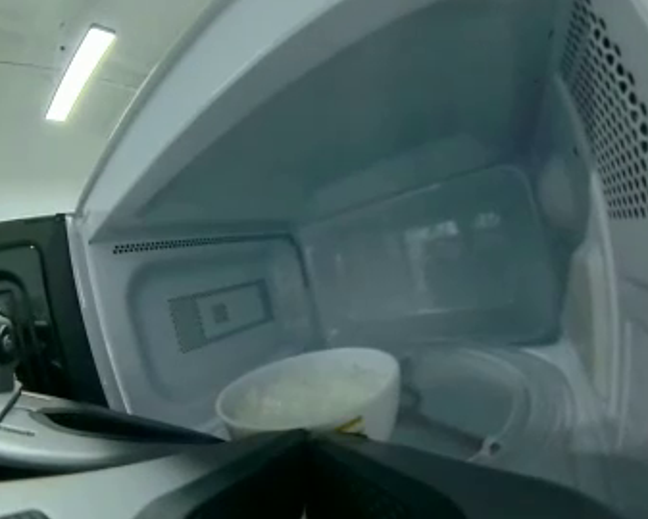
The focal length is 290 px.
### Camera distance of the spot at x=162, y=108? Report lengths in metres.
The distance between the lens and the spot at x=162, y=108 is 0.101 metres.

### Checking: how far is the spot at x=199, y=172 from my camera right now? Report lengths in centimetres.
The spot at x=199, y=172 lies at roughly 13.5 centimetres from the camera.

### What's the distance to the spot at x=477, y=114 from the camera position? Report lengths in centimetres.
Looking through the camera, the spot at x=477, y=114 is about 14.3 centimetres away.

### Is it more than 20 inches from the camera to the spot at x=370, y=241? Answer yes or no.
No

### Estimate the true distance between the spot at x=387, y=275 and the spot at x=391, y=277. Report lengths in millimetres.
A string stretched from the spot at x=387, y=275 to the spot at x=391, y=277 would measure 6 millimetres.

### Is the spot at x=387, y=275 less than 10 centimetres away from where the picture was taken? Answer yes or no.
No

